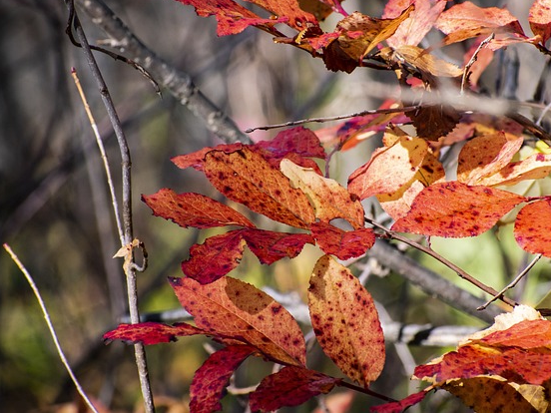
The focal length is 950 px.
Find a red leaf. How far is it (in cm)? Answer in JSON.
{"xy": [243, 317], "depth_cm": 44.1}
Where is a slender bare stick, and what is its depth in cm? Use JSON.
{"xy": [513, 282], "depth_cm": 42.9}
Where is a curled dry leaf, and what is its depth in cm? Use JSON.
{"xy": [345, 321], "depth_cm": 43.7}
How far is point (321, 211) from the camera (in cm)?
43.7
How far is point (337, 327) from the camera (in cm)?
43.7
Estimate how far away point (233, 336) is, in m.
0.437
